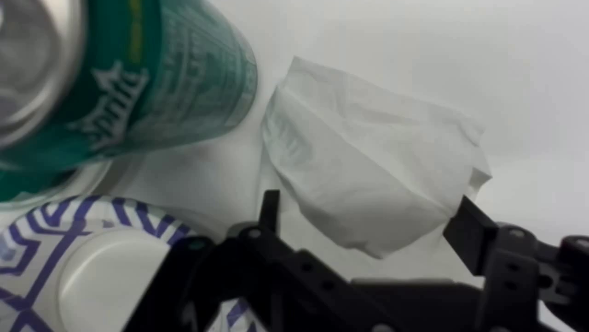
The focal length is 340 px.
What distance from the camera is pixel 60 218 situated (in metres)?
0.155

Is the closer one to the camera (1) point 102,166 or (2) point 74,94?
(2) point 74,94

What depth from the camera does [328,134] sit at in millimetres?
135

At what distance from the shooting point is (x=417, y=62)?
0.169 meters

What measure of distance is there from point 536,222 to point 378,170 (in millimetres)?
110

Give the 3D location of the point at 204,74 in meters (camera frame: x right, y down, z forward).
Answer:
(-0.027, -0.028, 0.100)

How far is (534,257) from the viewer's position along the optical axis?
0.106m

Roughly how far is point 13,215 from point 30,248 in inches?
1.23

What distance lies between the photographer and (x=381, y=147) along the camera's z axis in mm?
131

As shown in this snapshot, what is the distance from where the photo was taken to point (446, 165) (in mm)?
131

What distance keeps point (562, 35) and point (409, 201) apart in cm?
12.1

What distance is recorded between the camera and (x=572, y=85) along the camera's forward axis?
16.6 cm

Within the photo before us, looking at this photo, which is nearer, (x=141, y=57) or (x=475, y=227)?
(x=141, y=57)

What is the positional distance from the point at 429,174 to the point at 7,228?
0.191 m

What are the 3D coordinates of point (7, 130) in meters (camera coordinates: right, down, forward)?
(-0.054, -0.007, 0.063)

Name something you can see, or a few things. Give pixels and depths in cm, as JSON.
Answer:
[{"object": "blue-patterned plate", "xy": [37, 295], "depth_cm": 18.8}, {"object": "Sprite can", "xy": [193, 74], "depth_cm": 9.2}, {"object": "crumpled white napkin", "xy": [377, 156], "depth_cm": 13.0}]

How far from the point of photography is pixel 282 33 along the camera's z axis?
0.563ft

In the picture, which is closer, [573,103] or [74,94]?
[74,94]
